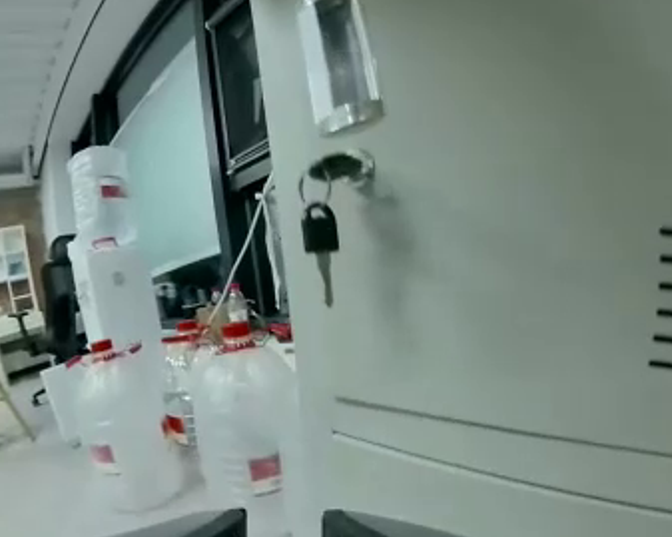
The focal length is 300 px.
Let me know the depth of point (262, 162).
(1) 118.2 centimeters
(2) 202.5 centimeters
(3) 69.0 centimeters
(1)
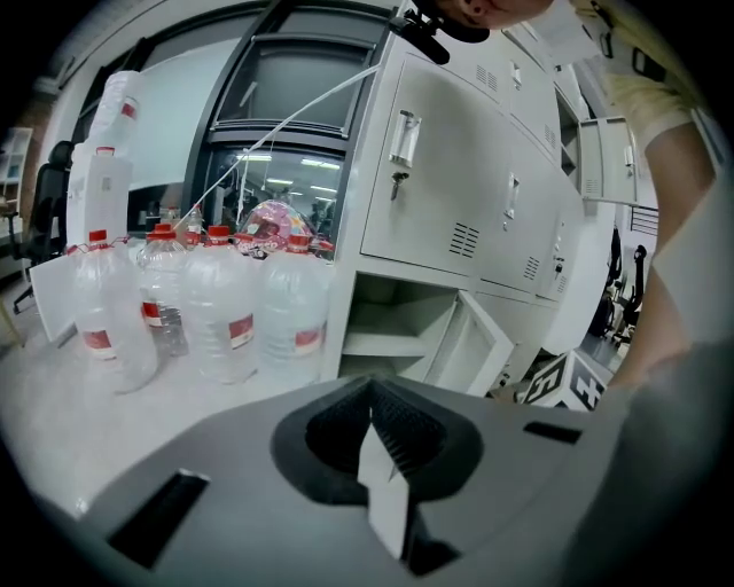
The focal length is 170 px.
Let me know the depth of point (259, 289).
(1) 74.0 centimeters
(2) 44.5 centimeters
(2)
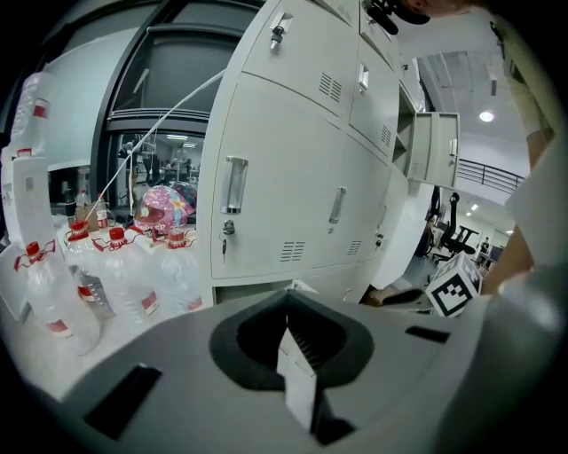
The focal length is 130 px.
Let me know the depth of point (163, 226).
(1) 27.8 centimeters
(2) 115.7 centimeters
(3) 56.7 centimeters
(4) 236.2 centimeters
(3)
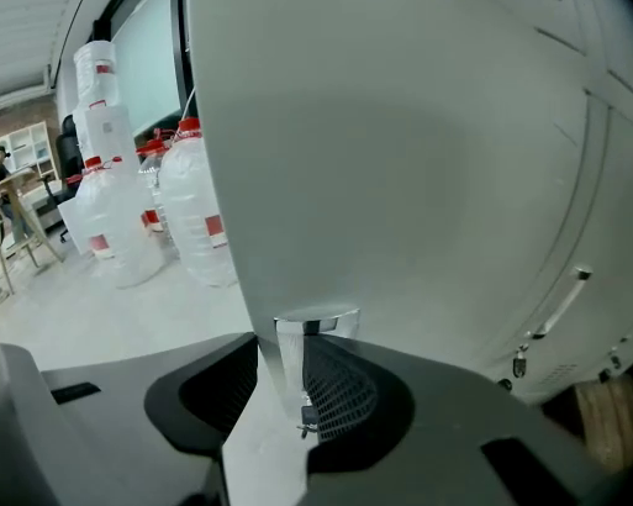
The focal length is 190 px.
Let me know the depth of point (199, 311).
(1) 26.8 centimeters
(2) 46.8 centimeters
(2)
